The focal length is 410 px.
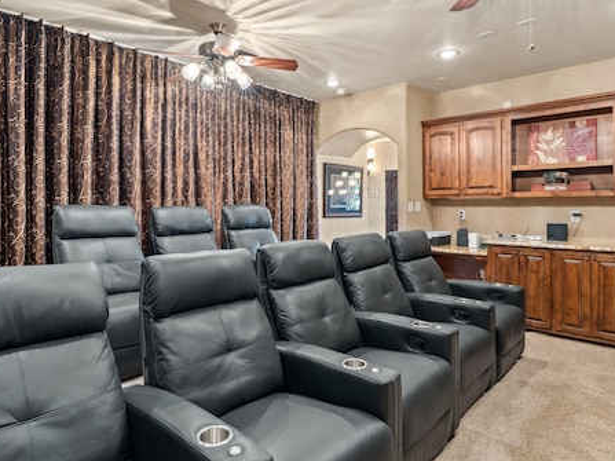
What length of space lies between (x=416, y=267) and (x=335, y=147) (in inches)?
133

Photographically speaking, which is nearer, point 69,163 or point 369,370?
point 369,370

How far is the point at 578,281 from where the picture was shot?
12.8 feet

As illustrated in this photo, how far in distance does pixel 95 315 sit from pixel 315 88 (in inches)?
175

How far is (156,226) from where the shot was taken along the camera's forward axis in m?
3.84

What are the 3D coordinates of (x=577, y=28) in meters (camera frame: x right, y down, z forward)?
(2.28, -1.72, 3.40)

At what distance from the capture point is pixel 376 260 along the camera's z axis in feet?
9.50

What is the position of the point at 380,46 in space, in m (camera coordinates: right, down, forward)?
(0.68, -1.73, 3.74)

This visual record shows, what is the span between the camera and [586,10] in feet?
10.1

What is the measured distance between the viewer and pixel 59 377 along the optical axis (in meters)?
1.32

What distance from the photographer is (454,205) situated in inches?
213

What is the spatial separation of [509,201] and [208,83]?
3.72 m

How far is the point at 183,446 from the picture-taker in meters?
1.20

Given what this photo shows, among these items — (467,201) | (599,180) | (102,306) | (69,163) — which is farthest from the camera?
(467,201)

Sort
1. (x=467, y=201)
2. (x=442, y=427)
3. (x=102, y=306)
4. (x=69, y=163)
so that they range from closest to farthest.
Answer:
(x=102, y=306) < (x=442, y=427) < (x=69, y=163) < (x=467, y=201)

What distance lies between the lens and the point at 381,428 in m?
1.58

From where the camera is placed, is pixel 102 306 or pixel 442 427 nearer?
pixel 102 306

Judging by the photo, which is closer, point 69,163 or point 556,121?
point 69,163

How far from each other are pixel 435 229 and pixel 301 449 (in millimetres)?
4555

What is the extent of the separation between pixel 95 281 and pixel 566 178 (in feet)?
15.1

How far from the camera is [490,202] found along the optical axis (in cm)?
510

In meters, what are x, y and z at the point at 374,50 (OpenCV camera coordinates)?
(0.65, -1.74, 3.85)

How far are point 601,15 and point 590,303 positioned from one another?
2.48 meters
